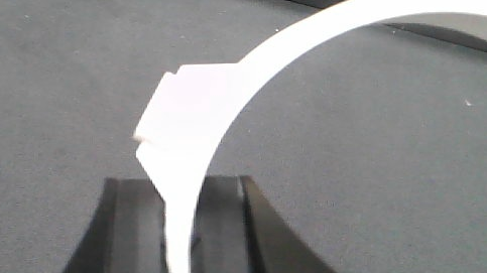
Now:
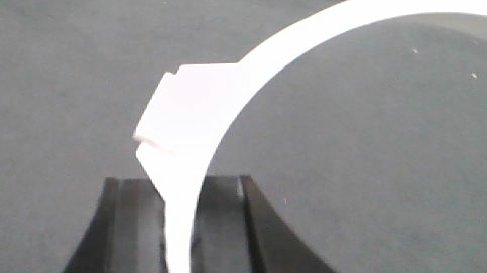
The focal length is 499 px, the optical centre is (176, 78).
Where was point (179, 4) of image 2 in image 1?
[199, 38]
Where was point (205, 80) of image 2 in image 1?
moved
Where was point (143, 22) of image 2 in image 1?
[157, 60]
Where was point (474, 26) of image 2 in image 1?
out of view
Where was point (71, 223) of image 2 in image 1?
out of view
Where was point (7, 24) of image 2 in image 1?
[6, 60]
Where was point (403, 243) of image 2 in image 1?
out of view
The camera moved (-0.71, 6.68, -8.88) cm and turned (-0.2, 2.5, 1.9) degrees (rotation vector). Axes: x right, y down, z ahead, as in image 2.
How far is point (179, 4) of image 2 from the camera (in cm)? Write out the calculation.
Same point in image 1: (199, 38)
Lens distortion: small
With the camera's turn undone = (199, 38) rotated by (0.2, -2.5, -1.9) degrees = (176, 36)
Parallax in y = 36 - 4 = 32 px
Pixels from centre = 36 - 78 = -42 px
Depth = (focal length * move down - pixels from centre * move ahead) / parallax = (499 * 6.68 - (-42) * (-8.88)) / 32 = (3333.32 - 372.96) / 32 = 2960.36 / 32 = 92.5 cm
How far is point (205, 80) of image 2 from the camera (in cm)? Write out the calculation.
Same point in image 1: it moved, so can't triangulate
Depth ~ 13.1 cm
